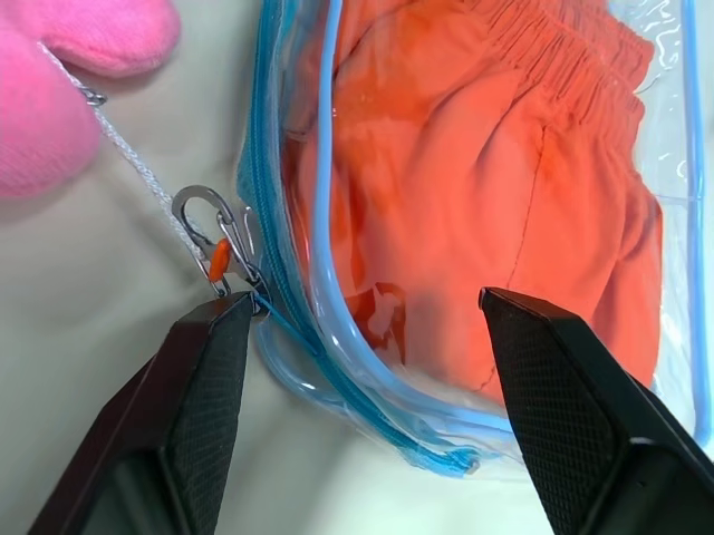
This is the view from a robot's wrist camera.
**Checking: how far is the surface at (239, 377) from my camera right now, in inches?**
3.4 in

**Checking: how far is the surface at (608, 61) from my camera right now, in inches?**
7.1 in

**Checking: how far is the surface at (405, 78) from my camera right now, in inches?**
5.0 in

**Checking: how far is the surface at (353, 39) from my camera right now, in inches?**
4.8 in

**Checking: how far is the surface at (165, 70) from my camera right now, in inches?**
4.4 in

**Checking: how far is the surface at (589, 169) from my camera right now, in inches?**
6.3 in

